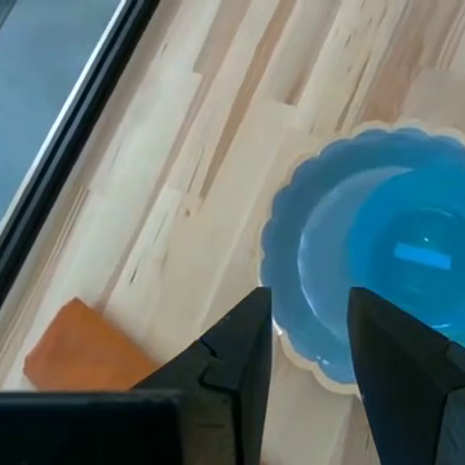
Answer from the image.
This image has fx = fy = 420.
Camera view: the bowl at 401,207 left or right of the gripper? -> right
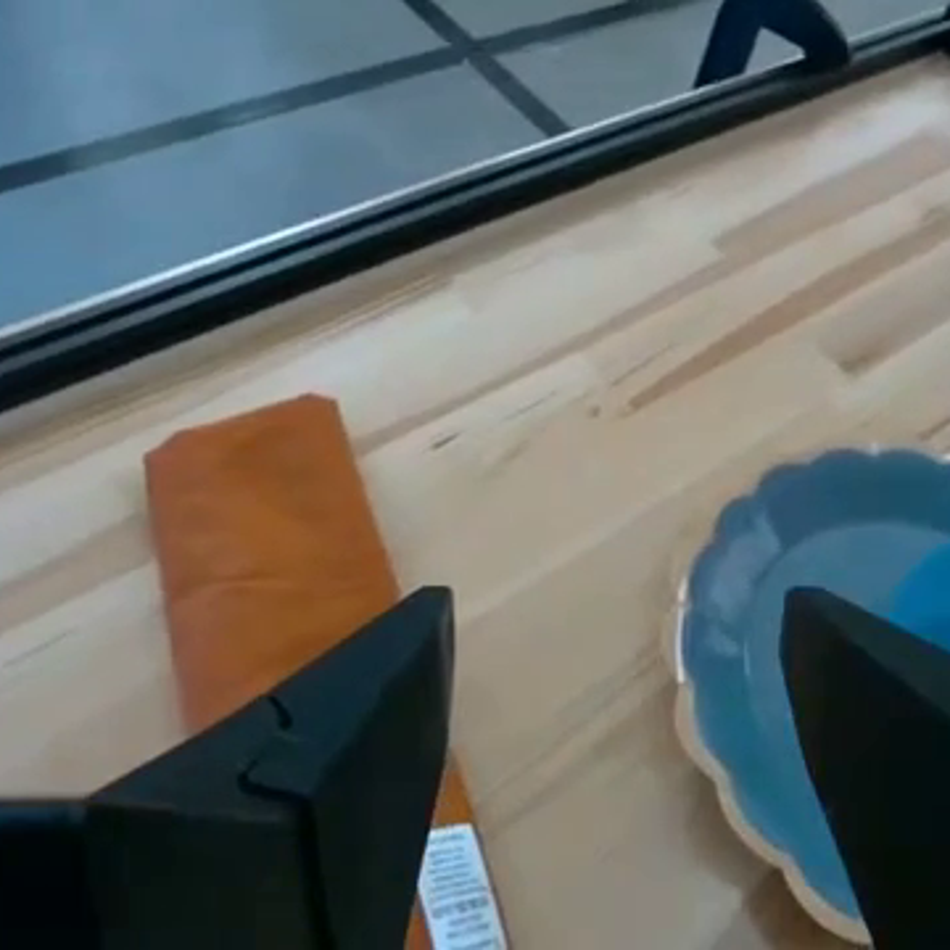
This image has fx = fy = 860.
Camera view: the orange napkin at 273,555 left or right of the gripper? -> left
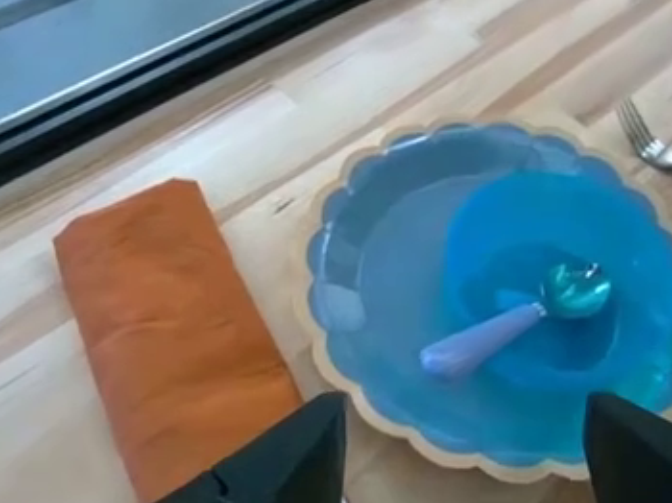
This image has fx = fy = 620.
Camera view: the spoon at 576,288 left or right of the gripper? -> right
